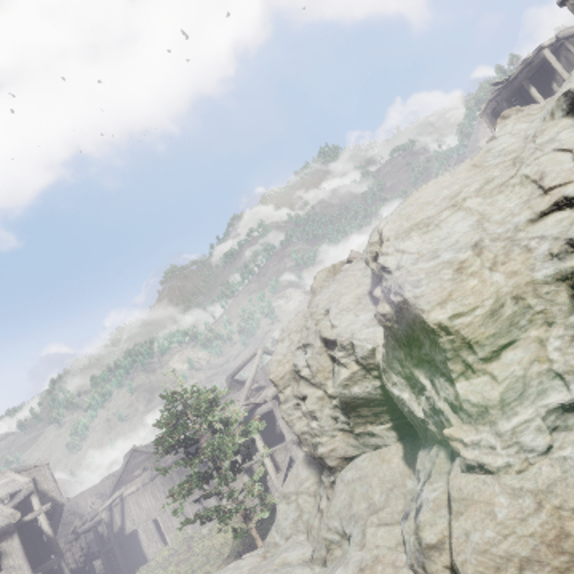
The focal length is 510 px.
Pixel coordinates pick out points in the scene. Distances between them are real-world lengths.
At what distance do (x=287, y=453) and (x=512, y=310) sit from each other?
2566 cm

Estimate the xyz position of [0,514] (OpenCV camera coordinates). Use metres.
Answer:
(-14.22, 11.19, 28.21)

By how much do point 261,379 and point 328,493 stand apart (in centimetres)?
4228

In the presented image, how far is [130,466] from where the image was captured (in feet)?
167

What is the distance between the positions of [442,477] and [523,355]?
1.82 meters

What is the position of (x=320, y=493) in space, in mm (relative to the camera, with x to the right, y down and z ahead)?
(928, 5150, 13570)

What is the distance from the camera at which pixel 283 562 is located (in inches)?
495

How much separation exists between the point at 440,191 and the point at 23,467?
34894 mm

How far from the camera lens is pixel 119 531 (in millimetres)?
45998

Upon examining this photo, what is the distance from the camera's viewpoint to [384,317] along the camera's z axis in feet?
23.3

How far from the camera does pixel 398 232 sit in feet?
22.6

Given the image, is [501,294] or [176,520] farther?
[176,520]

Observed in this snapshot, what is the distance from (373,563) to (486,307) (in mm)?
5495

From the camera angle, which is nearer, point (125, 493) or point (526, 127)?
point (526, 127)

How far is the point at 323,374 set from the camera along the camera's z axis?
11.8 m

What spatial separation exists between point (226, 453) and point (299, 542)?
842cm

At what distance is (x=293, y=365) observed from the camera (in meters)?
13.1

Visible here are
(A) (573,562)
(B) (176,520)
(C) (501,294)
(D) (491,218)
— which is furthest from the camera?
(B) (176,520)

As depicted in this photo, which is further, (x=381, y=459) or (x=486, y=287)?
(x=381, y=459)

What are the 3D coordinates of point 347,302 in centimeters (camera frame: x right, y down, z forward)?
(134, 29, 1095)

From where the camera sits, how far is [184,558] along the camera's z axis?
33999 millimetres

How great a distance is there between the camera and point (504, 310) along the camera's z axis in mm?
5416

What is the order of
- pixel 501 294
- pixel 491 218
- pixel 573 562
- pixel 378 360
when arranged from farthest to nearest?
pixel 378 360 > pixel 491 218 > pixel 501 294 > pixel 573 562
